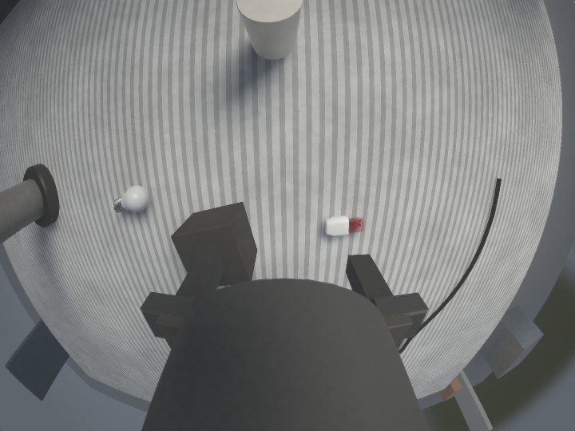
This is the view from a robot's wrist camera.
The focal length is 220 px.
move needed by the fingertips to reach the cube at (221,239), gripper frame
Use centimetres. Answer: 4.4 cm to the left / 0.3 cm up / 2.5 cm forward.
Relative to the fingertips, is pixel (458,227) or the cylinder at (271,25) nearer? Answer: The cylinder at (271,25).
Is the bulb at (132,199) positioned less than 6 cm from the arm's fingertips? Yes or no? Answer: No.
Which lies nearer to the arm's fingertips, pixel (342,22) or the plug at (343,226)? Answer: The plug at (343,226).
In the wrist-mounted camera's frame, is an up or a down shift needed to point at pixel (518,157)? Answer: Up.
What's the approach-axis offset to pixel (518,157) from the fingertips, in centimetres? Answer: 7.9 cm.
